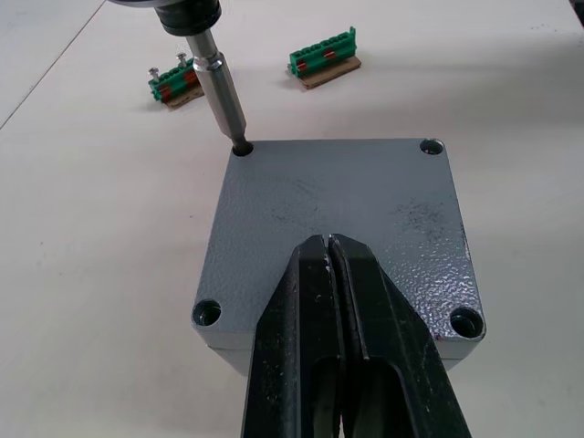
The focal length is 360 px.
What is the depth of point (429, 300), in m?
0.094
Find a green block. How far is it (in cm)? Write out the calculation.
Position in the image: (339, 47)
Endpoints: (289, 69), (354, 40)
Size in pixels = √((354 − 289)² + (69 − 40)²) = 71 px
Real size ≈ 4.7 cm
Depth = focal length × real size / size in pixels = 360 × 4.7 / 71 = 23.8 cm
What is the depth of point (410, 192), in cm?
11.6
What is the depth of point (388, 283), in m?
0.078
